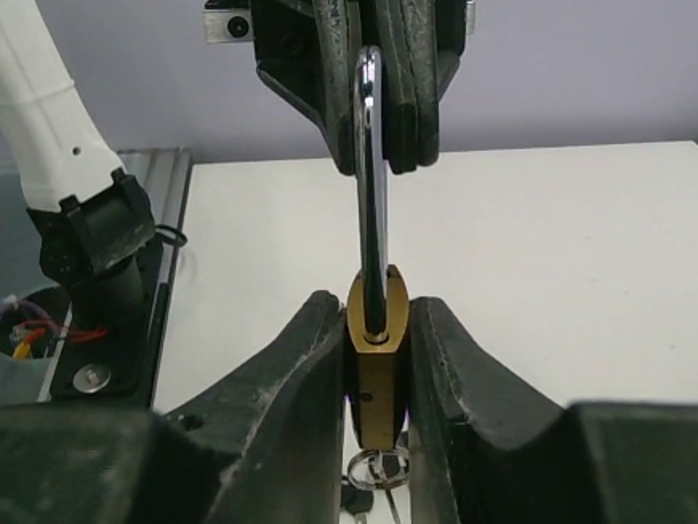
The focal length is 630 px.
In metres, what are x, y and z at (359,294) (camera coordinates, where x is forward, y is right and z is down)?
(0.128, 0.002, 0.006)

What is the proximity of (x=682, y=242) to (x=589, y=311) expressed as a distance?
177mm

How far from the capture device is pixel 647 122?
2.852 feet

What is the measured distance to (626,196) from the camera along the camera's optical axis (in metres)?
0.759

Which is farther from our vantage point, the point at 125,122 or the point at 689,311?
the point at 125,122

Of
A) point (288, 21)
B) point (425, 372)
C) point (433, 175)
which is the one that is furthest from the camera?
point (433, 175)

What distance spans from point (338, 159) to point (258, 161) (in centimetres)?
75.8

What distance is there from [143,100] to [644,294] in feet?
2.063

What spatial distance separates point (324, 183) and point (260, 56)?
612 millimetres

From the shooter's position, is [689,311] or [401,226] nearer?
[689,311]

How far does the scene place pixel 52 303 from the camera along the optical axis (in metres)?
0.628

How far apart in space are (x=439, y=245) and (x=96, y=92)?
459 millimetres

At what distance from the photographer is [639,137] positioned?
0.885 meters

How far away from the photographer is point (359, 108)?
0.355 ft

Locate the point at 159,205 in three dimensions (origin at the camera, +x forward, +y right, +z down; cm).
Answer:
(74.4, -22.0, -6.6)

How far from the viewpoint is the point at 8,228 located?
0.714m

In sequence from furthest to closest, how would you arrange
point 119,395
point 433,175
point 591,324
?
point 433,175
point 591,324
point 119,395

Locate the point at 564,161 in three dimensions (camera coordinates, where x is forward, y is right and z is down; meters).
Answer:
(0.820, 0.289, -0.135)

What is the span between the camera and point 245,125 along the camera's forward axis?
0.822 meters

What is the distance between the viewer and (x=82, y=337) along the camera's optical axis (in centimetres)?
57.7

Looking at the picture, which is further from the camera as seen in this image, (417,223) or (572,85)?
(572,85)

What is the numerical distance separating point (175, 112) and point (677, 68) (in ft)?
2.207

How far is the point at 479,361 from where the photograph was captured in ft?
0.323
